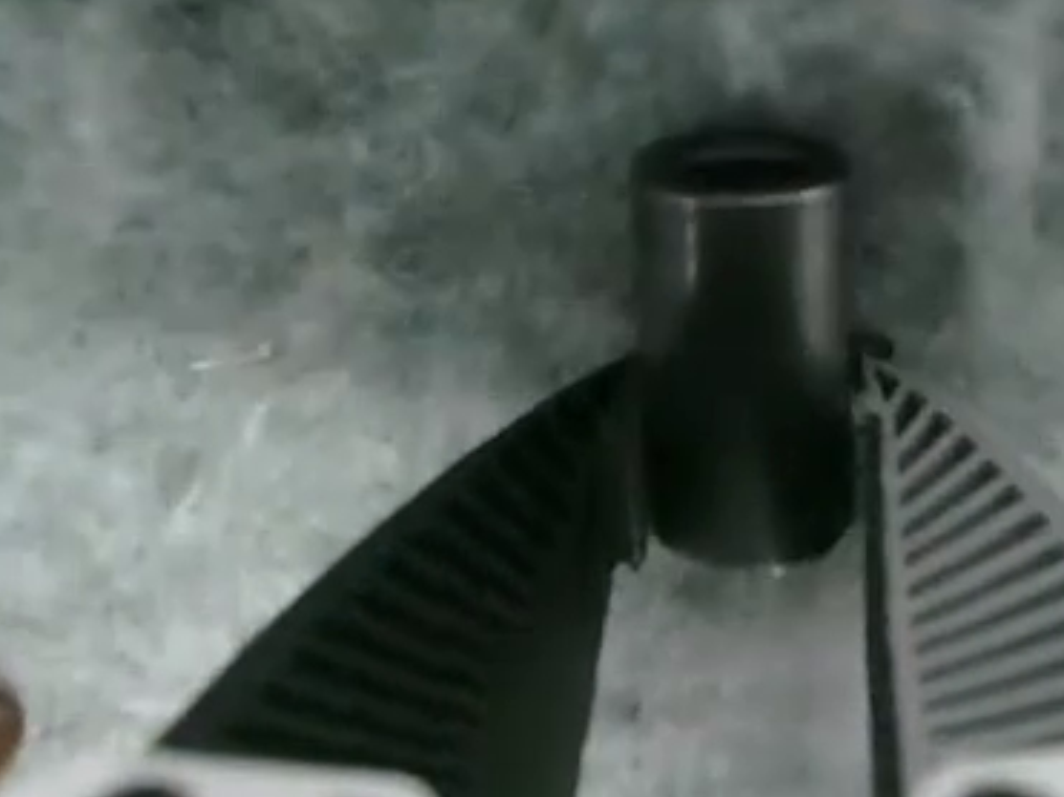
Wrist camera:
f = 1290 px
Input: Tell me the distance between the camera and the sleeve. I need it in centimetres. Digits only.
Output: 10.5
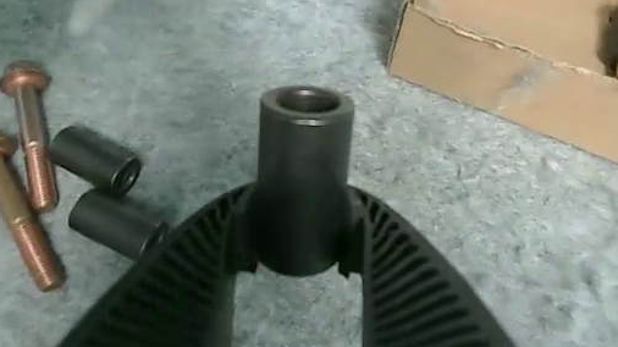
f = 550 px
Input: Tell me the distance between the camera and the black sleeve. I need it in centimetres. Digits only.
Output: 9.6
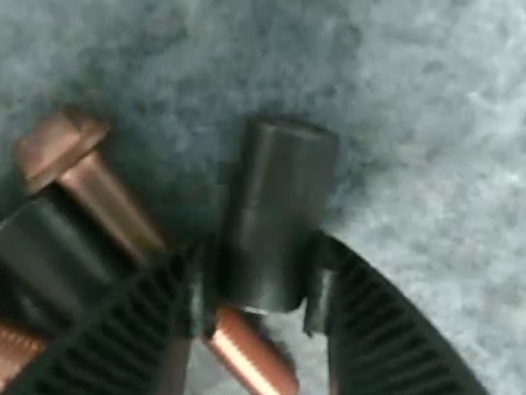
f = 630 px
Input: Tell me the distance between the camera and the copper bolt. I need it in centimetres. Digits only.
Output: 11.4
